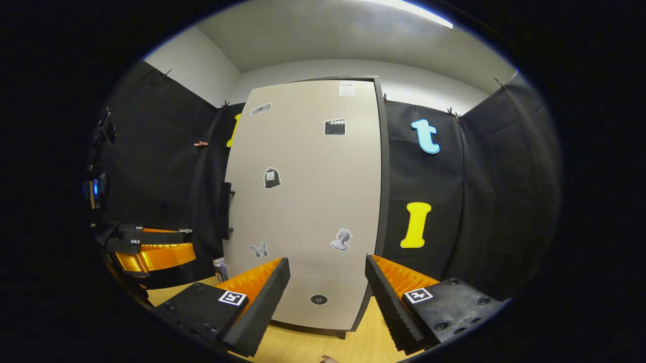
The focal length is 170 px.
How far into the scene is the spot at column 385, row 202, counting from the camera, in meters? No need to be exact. 0.27 meters
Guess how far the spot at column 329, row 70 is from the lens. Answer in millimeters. 1031 millimeters
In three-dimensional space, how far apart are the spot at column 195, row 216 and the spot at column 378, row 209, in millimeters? 1165 millimeters
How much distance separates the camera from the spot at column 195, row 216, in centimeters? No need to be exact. 85 centimeters
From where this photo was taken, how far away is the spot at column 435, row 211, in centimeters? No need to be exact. 71 centimeters
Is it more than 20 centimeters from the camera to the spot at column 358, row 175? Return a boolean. true
